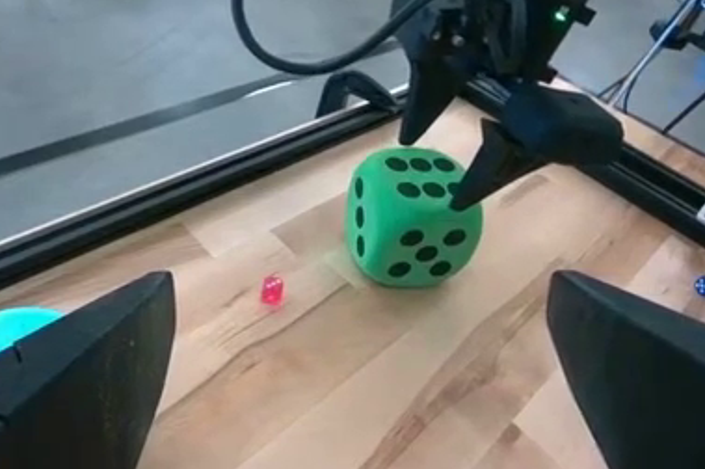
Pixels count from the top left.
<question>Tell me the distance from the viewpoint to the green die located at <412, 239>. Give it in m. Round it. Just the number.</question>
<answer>0.42</answer>
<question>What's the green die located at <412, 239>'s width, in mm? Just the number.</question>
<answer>100</answer>
